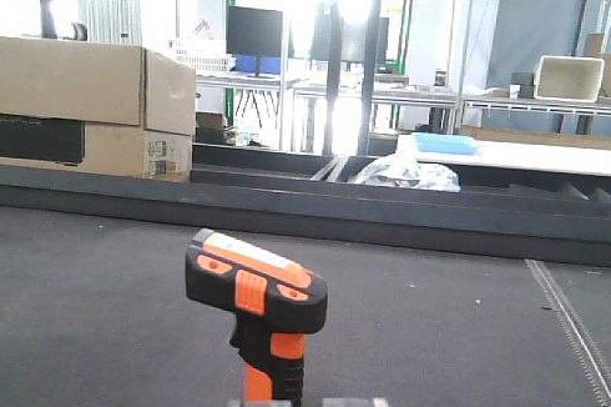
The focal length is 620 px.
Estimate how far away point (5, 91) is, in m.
1.098
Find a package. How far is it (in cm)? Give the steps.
Pixel: (106, 109)
Endpoints: (42, 166), (54, 40)
Apparent span = sqrt((54 - 42)^2 + (166 - 40)^2) = 127 px
Physical span: about 22.0 cm
Distance from the camera = focal length * physical span / apparent span = 620 * 22.0 / 127 = 107.4 cm
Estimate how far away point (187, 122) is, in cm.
127.5
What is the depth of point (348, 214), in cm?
104.0
